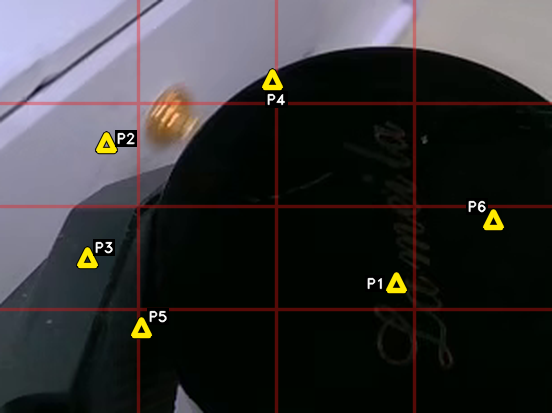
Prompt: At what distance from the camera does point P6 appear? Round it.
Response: 8 cm.

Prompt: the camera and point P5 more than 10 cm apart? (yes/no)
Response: No.

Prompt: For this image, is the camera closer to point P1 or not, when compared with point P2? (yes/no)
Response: Yes.

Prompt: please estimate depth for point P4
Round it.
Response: 8 cm.

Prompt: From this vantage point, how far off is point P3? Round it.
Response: 7 cm.

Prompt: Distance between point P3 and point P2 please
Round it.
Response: 7 cm.

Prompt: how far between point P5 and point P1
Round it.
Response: 3 cm.

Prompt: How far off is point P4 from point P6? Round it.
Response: 3 cm.

